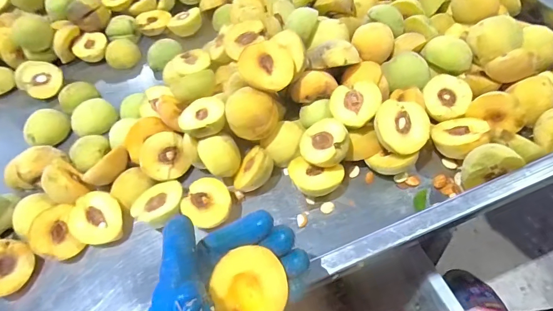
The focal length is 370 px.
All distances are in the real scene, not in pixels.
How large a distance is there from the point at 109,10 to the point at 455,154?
0.631 metres

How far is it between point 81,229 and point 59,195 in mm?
49

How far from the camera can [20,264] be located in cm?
41.8

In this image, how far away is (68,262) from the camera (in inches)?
17.06

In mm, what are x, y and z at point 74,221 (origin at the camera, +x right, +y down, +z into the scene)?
(-233, 76, 431)

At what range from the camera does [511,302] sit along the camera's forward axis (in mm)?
695

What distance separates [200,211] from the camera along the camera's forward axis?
41.6cm

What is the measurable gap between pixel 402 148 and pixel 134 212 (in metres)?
0.307

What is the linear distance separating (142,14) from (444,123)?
21.71 inches

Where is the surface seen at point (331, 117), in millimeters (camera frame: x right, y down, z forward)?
(64, -44, 434)

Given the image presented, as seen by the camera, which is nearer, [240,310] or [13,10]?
[240,310]

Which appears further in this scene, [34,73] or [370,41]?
[34,73]

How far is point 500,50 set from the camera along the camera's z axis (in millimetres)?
462

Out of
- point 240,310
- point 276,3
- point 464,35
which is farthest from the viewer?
point 276,3

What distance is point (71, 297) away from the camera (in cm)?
40.8

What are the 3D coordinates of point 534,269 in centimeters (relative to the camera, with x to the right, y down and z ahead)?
(50.7, 22.3, 73.5)

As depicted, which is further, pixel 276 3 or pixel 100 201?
pixel 276 3

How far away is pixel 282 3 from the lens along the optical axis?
1.843 ft

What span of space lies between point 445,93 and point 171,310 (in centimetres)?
39.4

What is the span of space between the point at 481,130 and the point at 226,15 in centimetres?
44.2

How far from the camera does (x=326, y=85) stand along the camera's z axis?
0.450 m

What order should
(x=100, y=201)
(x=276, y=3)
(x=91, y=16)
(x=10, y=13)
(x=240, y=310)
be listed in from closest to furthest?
1. (x=240, y=310)
2. (x=100, y=201)
3. (x=276, y=3)
4. (x=91, y=16)
5. (x=10, y=13)

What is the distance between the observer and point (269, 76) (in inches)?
16.77
